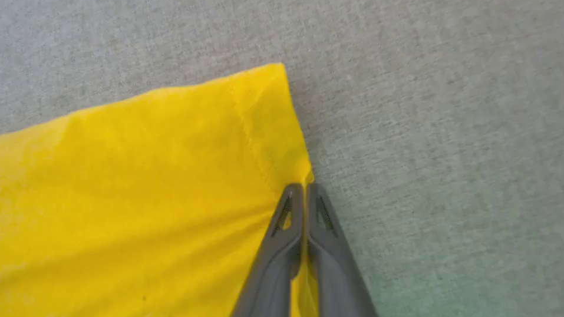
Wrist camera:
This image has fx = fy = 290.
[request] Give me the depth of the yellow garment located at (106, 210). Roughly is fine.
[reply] It's about 111 millimeters away.
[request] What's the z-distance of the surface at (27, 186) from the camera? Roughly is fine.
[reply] 116 millimeters.
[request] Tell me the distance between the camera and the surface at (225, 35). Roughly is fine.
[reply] 116 millimeters, roughly.
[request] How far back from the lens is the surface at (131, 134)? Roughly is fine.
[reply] The depth is 107 millimeters.
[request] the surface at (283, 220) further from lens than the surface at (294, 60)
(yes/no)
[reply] No.
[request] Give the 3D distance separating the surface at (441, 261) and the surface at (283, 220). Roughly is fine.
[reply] They're about 54 millimeters apart.
